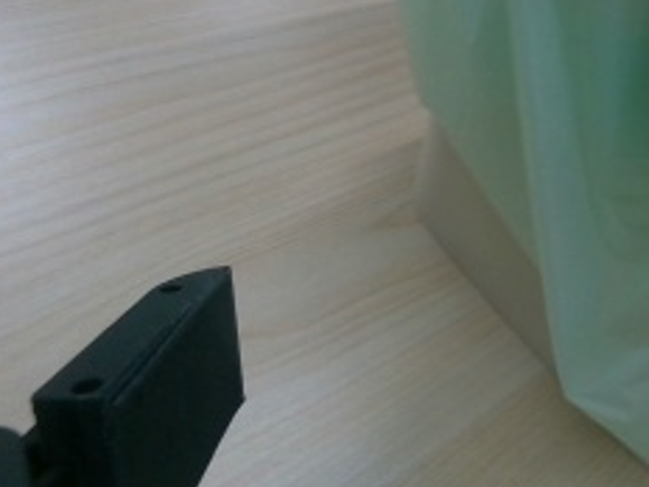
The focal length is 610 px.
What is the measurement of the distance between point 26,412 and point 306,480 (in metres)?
0.067

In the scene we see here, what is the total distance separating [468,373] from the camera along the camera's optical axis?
6.64 inches

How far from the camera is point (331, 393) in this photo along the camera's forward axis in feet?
0.532

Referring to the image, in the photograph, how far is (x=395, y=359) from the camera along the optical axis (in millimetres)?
170

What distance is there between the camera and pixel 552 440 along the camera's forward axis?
0.516 ft

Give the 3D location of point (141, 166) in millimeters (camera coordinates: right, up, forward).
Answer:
(-58, 25, 208)

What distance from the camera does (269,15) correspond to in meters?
0.275

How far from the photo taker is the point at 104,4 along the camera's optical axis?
0.264 m

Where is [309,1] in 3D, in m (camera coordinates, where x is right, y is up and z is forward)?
(-0.006, 0.111, 0.286)

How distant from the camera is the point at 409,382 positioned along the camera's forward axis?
16.6 cm

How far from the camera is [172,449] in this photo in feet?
0.263

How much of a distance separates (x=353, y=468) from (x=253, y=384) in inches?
1.34

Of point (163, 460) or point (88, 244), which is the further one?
point (88, 244)

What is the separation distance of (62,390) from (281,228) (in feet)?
0.425

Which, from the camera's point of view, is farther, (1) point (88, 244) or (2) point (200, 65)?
(2) point (200, 65)

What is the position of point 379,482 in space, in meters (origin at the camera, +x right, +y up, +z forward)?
(0.014, -0.059, 0.147)

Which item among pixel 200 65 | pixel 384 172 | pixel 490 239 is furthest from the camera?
pixel 200 65

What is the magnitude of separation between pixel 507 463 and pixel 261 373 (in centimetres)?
6.9

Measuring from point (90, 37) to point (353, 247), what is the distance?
13.6 centimetres

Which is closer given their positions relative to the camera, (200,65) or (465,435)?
(465,435)

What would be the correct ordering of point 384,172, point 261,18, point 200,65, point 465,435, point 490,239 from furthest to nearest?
point 261,18
point 200,65
point 384,172
point 490,239
point 465,435

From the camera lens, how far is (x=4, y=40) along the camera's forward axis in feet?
0.791

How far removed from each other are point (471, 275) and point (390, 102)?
3.50 inches
